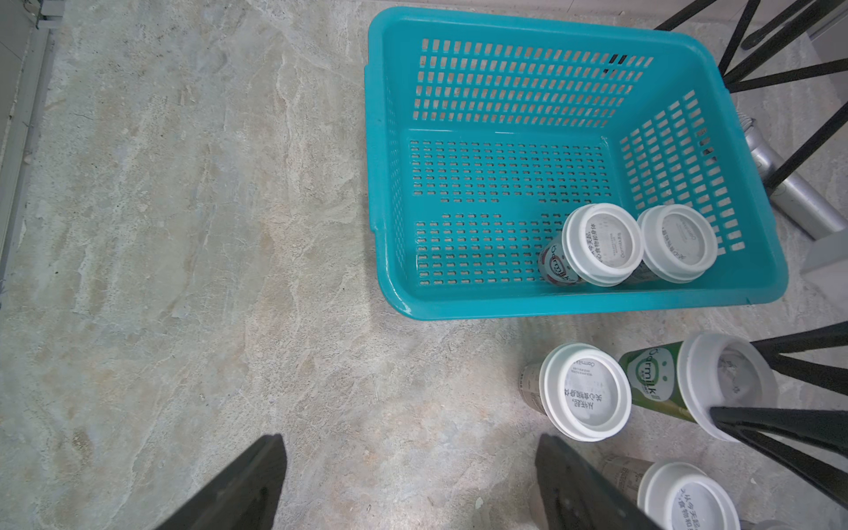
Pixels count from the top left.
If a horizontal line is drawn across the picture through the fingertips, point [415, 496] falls below it.
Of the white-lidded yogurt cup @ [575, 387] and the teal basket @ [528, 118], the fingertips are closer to the white-lidded yogurt cup.
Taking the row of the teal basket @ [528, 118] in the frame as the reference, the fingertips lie below it.
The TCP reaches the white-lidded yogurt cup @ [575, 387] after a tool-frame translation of 5.2 inches right, 3.7 inches down and 4.5 inches forward.
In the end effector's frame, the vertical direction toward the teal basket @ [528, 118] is up.
